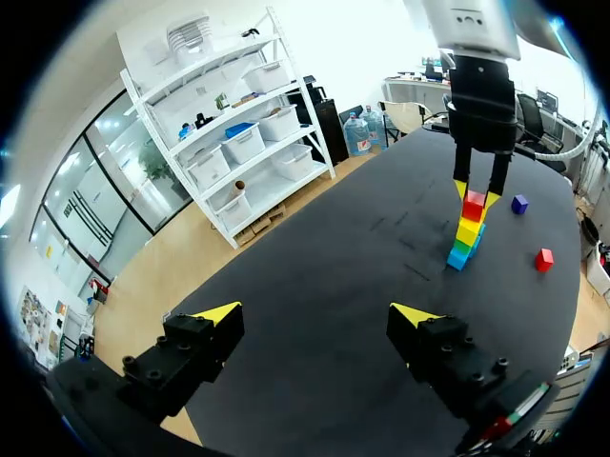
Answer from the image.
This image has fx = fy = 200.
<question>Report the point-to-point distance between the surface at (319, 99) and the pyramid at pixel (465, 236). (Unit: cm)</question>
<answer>198.7 centimetres.</answer>
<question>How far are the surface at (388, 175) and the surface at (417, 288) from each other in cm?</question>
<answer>32.1 centimetres.</answer>
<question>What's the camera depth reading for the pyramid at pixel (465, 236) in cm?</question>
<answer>22.8 centimetres.</answer>
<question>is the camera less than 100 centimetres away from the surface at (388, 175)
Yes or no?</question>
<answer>Yes.</answer>
